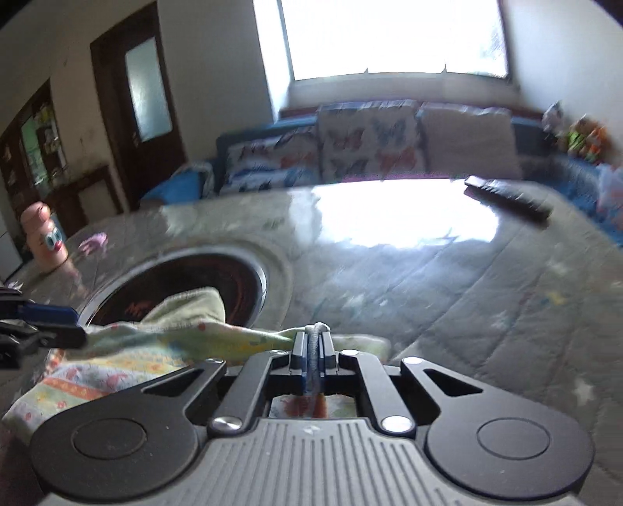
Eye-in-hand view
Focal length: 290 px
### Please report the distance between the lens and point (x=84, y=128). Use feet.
6.5 ft.

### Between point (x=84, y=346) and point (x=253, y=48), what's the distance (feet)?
6.9 ft.

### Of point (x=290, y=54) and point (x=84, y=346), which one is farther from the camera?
Point (x=290, y=54).

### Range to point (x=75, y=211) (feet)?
8.0 ft.

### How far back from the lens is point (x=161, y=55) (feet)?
5.2 ft.

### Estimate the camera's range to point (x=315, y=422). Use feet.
0.2 ft.

